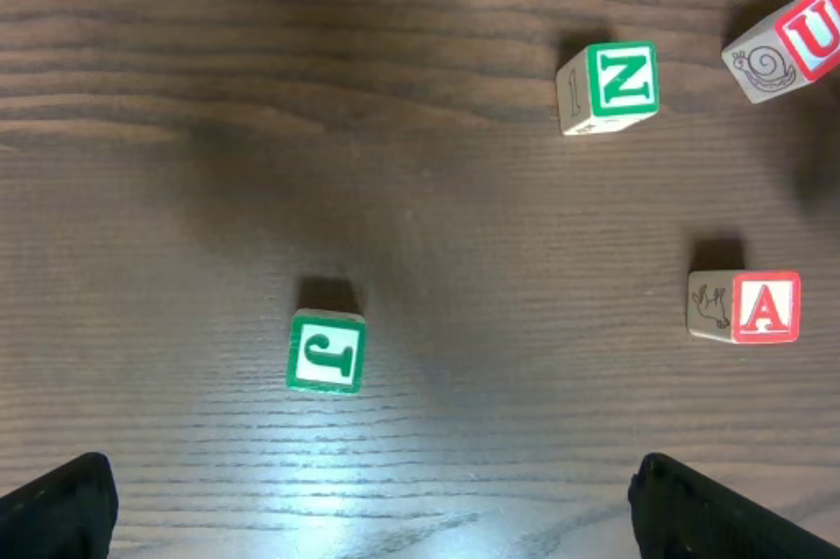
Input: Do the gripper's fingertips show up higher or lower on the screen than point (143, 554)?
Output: In the photo, the gripper's fingertips appear higher than point (143, 554).
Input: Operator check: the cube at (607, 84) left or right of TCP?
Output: That's right.
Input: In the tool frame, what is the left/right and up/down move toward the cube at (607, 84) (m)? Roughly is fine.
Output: It's 0.10 m right and 0.05 m up.
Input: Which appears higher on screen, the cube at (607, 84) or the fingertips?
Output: In the photo, the cube at (607, 84) appears higher than the fingertips.
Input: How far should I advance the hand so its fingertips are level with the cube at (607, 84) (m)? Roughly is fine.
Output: Looks like 0.16 m.
